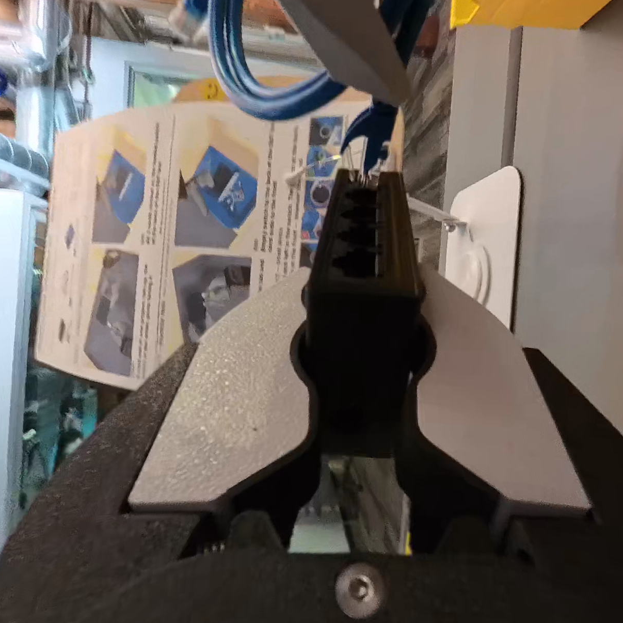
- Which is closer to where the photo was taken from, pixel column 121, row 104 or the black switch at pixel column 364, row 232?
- the black switch at pixel column 364, row 232
